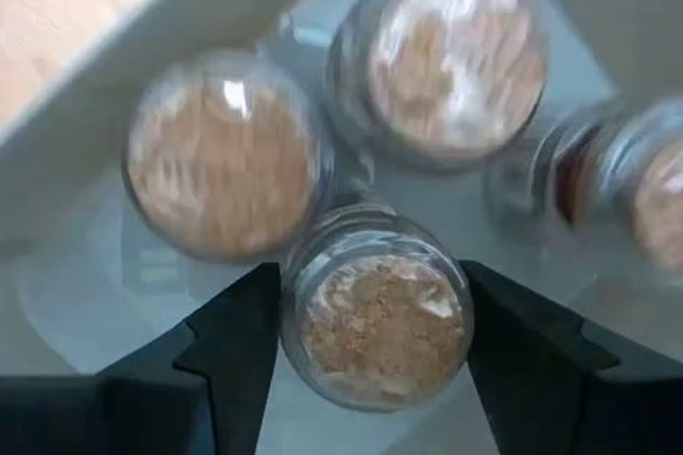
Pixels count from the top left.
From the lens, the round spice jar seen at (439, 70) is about 0.07 m away.
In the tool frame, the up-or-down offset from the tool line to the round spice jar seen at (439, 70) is 0.05 m up.
